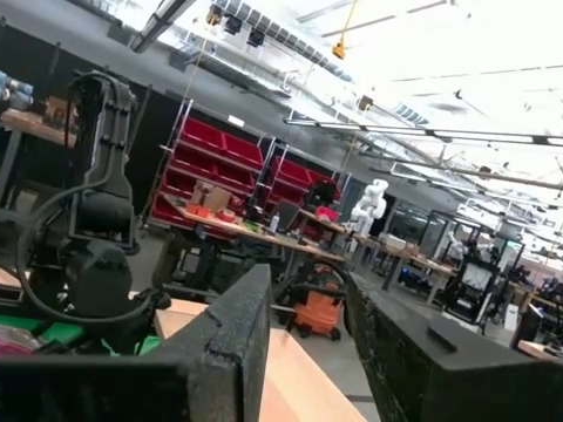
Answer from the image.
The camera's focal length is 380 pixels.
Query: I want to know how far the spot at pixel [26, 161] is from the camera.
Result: It's about 2427mm away.
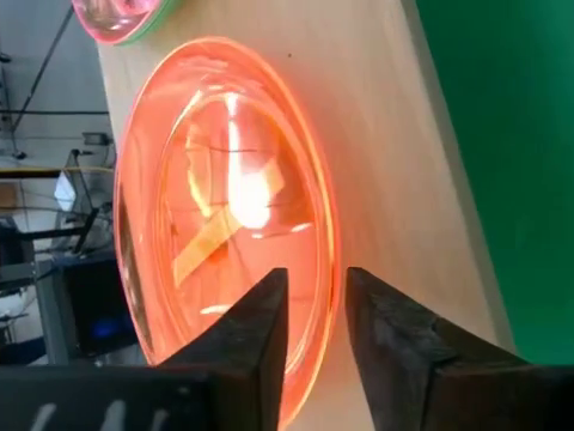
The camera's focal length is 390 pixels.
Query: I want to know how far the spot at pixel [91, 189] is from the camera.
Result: It's about 2682mm away.
